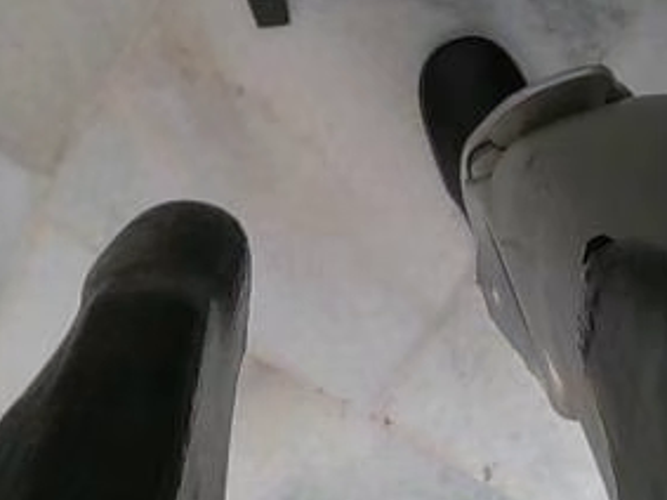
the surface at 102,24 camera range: 24.5 inches
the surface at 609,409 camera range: 3.8 inches
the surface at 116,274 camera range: 3.2 inches
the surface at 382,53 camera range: 24.0 inches
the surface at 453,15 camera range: 23.7 inches
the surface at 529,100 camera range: 15.4 inches
